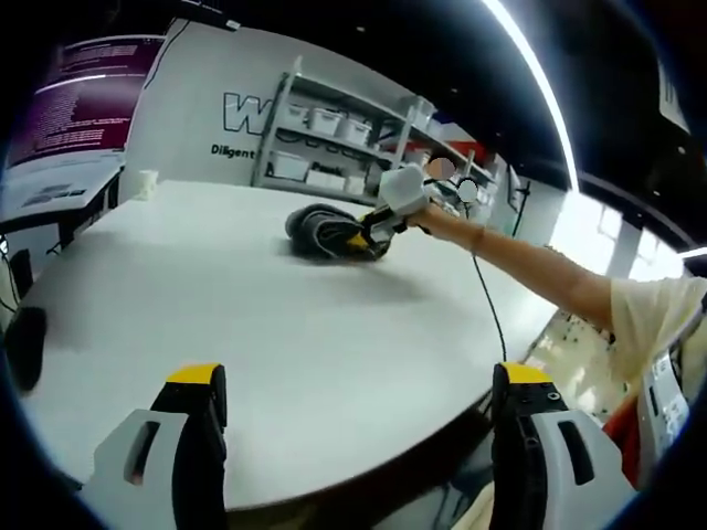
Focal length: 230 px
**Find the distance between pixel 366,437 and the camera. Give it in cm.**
13.9

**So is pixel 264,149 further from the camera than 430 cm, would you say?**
No

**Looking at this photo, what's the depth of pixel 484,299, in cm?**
47.6

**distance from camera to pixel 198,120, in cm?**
173.3

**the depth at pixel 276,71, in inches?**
75.7

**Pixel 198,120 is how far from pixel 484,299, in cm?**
288.5

